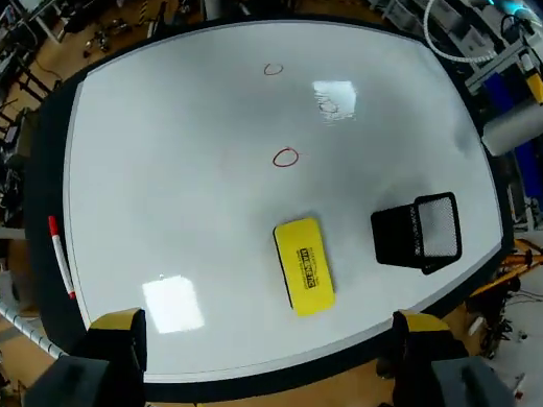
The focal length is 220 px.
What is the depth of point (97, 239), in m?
0.243
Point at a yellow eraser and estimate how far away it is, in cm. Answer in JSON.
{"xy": [302, 258], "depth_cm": 23.8}
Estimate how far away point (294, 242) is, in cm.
23.9
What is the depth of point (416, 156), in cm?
30.0
